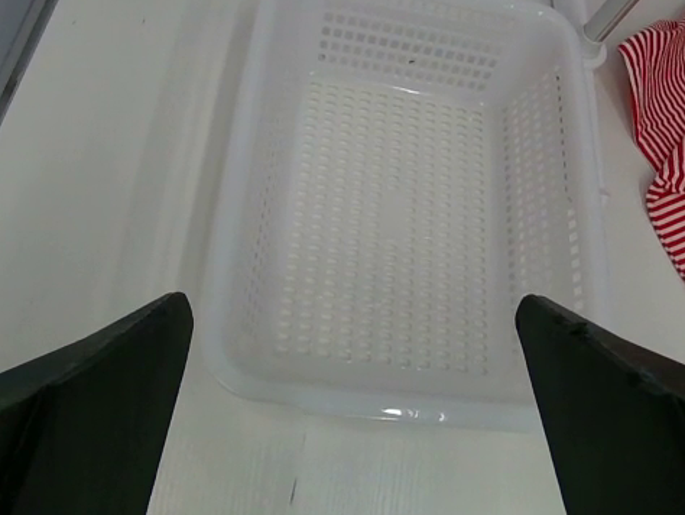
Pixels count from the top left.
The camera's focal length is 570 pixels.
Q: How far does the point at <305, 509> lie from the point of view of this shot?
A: 397 mm
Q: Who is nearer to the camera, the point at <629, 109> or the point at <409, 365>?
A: The point at <409, 365>
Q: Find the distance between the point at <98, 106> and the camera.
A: 479 mm
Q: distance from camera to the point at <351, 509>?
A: 402 mm
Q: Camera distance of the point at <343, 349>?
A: 438 mm
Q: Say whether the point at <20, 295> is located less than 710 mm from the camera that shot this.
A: Yep
